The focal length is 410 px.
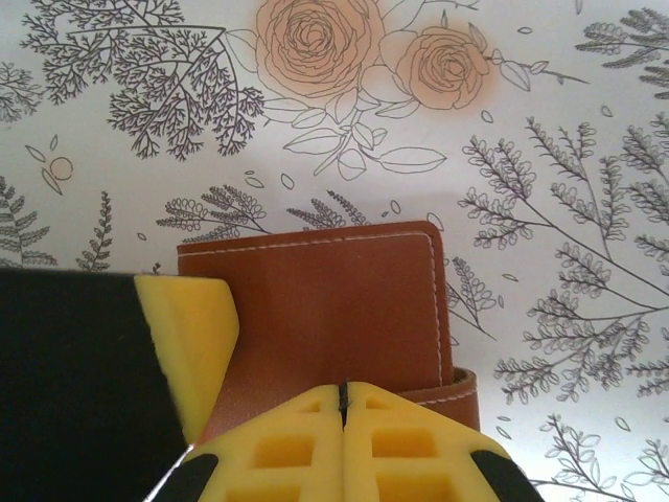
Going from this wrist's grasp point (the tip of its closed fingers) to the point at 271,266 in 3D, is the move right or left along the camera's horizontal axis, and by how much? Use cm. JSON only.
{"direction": "left", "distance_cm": 1.9}

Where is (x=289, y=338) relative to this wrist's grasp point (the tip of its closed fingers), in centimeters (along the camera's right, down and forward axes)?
(-1.4, -1.2, 1.6)

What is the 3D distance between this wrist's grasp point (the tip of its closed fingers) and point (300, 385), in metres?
0.019

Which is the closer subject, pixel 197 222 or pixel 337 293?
pixel 337 293

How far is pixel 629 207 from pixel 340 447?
11.9 cm

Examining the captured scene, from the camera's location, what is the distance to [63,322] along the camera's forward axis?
0.062m

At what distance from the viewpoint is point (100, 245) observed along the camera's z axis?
5.05 inches

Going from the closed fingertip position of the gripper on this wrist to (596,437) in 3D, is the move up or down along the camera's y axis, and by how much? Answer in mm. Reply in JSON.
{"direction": "down", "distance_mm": 23}

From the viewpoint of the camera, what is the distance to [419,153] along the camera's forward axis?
0.418ft

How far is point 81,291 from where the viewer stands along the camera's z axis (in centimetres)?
6.4

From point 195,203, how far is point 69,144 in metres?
0.045

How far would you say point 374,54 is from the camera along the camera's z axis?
12.8cm

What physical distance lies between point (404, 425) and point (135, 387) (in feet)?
0.154

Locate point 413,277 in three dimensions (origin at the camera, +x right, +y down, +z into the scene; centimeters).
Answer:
(1.9, 0.7, 10.4)

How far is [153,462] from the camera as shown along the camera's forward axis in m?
0.071

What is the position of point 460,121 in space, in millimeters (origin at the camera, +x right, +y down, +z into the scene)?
(38, -40, 127)

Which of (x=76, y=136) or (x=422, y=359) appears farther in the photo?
(x=76, y=136)

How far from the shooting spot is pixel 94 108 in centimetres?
12.8

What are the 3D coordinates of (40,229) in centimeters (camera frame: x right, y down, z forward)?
(-9.5, -0.7, 12.8)

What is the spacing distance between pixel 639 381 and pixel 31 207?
200 millimetres

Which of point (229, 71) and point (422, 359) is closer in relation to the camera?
point (422, 359)

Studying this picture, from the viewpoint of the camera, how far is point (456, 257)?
12.7 centimetres

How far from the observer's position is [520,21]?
0.127 metres

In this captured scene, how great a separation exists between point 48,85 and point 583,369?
0.629 ft

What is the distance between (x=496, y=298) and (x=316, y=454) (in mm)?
84
